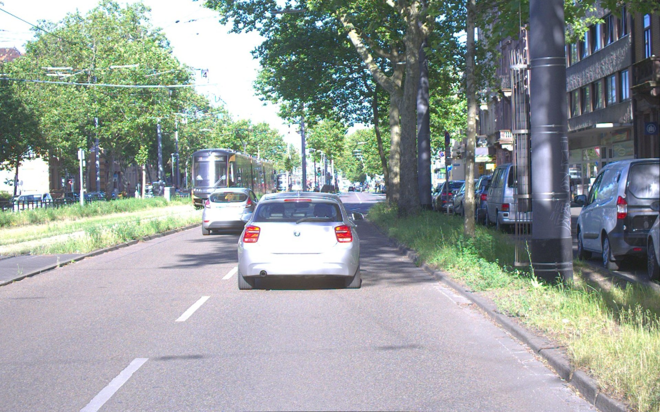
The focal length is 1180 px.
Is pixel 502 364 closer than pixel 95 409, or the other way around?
pixel 95 409

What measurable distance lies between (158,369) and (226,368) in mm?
570

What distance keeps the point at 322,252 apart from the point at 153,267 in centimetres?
666

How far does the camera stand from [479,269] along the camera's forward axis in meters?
18.5

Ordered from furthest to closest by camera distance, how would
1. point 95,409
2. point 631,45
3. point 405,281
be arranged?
point 631,45
point 405,281
point 95,409

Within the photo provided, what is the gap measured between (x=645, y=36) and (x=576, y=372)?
140ft

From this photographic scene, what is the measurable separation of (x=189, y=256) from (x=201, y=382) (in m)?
16.0

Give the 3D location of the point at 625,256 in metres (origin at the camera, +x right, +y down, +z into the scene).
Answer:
(4.41, 0.80, 17.42)

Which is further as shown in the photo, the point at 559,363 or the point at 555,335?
the point at 555,335

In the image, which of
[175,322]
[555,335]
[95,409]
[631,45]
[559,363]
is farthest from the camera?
[631,45]

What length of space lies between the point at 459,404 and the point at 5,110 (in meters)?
71.4

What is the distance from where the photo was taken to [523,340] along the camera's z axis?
11.6 metres

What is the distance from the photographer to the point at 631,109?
51415 mm

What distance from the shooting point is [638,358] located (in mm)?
8406

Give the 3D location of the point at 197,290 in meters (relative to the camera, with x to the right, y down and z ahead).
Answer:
(-1.89, 1.28, 17.10)

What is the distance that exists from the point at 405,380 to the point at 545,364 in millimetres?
1334

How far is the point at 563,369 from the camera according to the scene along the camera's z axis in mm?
9450

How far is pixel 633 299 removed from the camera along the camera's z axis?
41.3 feet

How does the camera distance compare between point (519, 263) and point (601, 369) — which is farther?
point (519, 263)

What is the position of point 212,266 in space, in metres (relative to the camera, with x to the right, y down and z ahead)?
(-2.13, 1.20, 21.80)

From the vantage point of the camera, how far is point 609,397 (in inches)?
312

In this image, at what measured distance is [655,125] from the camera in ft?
160

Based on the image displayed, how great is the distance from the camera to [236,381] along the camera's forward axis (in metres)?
9.32
